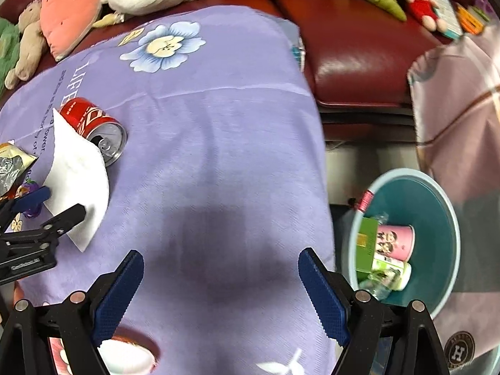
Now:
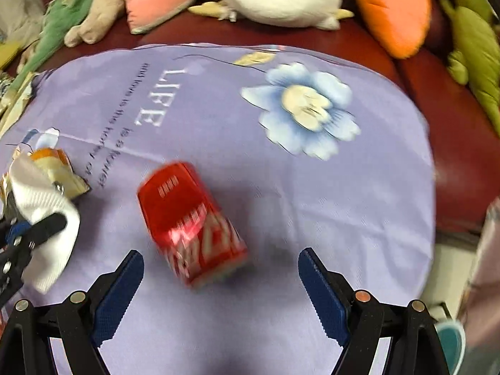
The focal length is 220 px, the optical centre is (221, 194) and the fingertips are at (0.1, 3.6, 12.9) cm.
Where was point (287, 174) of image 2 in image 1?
[149, 83]
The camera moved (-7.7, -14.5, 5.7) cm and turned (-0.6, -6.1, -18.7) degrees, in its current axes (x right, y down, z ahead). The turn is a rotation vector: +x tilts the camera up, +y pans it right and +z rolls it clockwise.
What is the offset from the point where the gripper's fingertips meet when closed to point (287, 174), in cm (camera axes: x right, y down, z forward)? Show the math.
In image 1: (149, 83)
Lens distortion: too large to triangulate
Depth ≈ 19.8 cm
Right of the camera ≈ 6.2 cm
Down from the camera ≈ -1.9 cm
From the fingertips = (right, down, depth) - fingertips = (6.2, -1.9, 19.8) - (0.1, 3.6, 12.9) = (6.1, -5.5, 6.9) cm
If I closed now, would that point be between the fingertips? no
